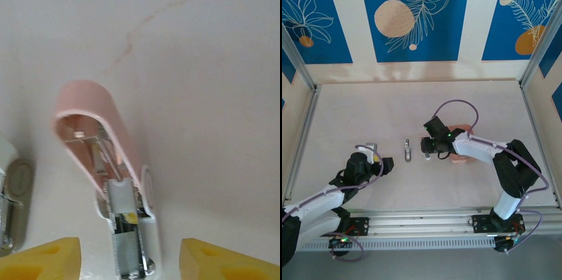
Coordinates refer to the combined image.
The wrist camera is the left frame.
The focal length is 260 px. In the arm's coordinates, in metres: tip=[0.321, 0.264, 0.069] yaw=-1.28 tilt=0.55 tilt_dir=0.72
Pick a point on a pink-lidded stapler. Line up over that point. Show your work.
Pink-lidded stapler: pixel (115, 170)
Spot straight below the gripper: (152, 221)
Error right in the picture: about -0.014 m
Error up in the picture: about 0.028 m
Picture right, in the arm's axes = (cos(yaw), sin(yaw)) = (cos(-1.28), sin(-1.28)) = (0.287, -0.958)
Picture up, in the arm's axes = (-sin(yaw), cos(yaw)) = (0.958, 0.287)
Move = error right * picture right + error up * picture up = -0.014 * (0.287, -0.958) + 0.028 * (0.958, 0.287) = (0.023, 0.021) m
New position = tip + move = (0.321, 0.264) + (0.023, 0.021) = (0.344, 0.285) m
Length of the move = sqrt(0.023^2 + 0.021^2) = 0.031 m
Already lined up (within 0.02 m)? 0.031 >= 0.02, so no
